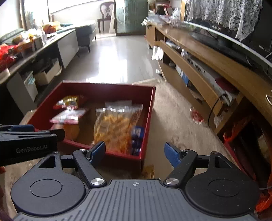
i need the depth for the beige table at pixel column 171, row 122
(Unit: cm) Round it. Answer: Approximately 30 cm
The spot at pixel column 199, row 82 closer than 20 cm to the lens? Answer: No
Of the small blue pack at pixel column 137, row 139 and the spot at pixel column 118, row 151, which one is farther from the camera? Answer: The small blue pack at pixel column 137, row 139
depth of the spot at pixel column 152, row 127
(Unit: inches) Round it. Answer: Approximately 12 in
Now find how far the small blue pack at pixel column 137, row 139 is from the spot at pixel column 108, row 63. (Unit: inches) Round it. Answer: Approximately 44 in
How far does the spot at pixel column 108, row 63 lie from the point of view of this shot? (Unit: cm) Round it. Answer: Approximately 118 cm
